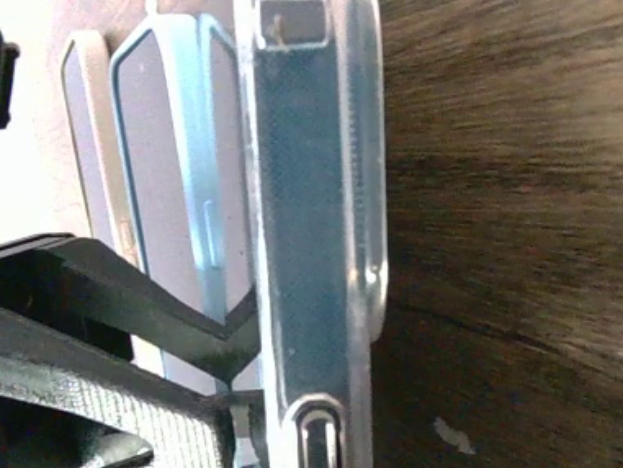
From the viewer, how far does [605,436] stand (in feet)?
0.240

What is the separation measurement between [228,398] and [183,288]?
0.206 ft

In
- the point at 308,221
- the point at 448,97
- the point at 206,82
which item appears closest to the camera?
the point at 308,221

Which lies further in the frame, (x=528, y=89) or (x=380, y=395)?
(x=380, y=395)

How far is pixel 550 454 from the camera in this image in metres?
0.082

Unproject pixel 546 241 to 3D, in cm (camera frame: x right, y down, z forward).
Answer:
(2.8, 0.1, 7.7)

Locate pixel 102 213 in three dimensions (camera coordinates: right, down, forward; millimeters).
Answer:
(-96, -9, 293)

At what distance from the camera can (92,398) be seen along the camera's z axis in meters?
0.123

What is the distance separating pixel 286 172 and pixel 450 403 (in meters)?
0.056

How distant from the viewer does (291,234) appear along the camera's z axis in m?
0.062

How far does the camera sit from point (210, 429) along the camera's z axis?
0.395 ft

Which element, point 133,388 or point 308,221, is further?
point 133,388

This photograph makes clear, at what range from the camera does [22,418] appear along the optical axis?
147 millimetres

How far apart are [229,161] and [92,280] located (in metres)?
0.047

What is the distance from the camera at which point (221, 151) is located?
16.2 cm

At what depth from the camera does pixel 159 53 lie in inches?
6.41

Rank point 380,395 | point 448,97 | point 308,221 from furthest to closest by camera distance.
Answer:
point 380,395 → point 448,97 → point 308,221

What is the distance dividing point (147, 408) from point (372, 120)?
0.271 ft

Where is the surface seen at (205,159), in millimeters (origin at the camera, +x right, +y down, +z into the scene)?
(-27, -18, 161)

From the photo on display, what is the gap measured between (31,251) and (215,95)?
0.214 feet

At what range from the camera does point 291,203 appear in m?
0.061

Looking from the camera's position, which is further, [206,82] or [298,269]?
[206,82]

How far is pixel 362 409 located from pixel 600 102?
1.61 inches
